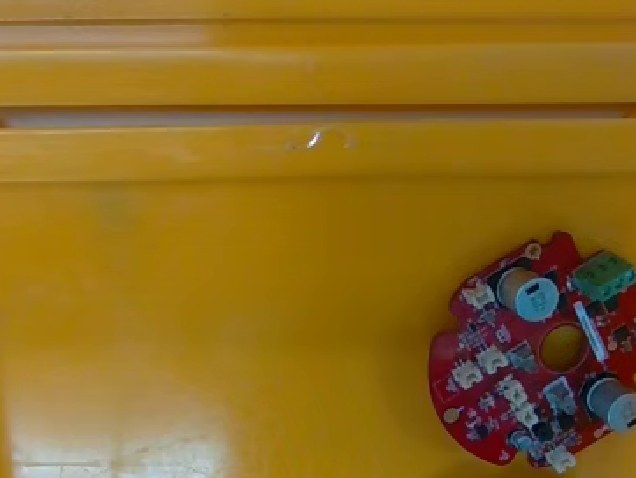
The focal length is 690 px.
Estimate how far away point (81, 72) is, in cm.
17.8
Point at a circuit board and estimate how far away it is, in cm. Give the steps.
Pixel: (492, 383)
Endpoints: (498, 464), (588, 256)
Span in pixels = √((588 − 498)² + (464 − 256)²) = 227 px
Actual span ≈ 8.9 cm
Depth = focal length × actual span / span in pixels = 690 × 8.9 / 227 = 27.1 cm
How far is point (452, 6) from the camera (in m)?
0.231
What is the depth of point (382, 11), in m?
0.232
